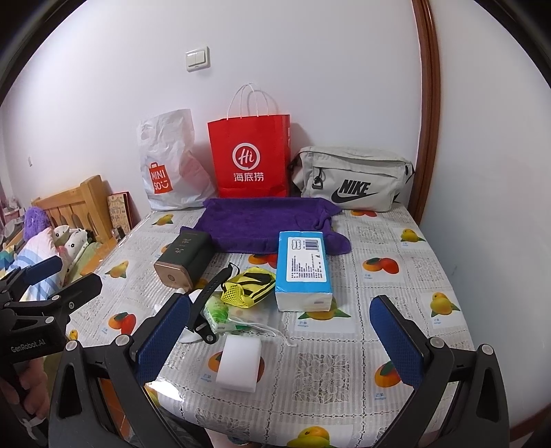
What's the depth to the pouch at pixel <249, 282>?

Seen from the camera, the pouch at pixel <249, 282> lies at a depth of 359 mm.

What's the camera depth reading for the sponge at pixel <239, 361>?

The camera's distance to the sponge at pixel <239, 361> comes out to 250 mm.

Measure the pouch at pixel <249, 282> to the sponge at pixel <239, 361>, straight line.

The straight-line distance between the pouch at pixel <249, 282> and the sponge at pixel <239, 361> is 142 mm.

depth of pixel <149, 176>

The distance between the lens and pixel <149, 176> is 589 mm.

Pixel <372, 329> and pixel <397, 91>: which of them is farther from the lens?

As for pixel <372, 329> and pixel <397, 91>, the farther away is pixel <397, 91>.

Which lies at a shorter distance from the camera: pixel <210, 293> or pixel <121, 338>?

Looking at pixel <210, 293> and pixel <121, 338>, the camera sits closer to pixel <121, 338>.

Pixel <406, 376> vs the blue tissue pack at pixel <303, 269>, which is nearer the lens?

Comparing pixel <406, 376> with the blue tissue pack at pixel <303, 269>, the nearer to the camera is pixel <406, 376>.

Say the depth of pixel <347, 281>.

From where the picture was taken, pixel <347, 281> is about 394 mm away.

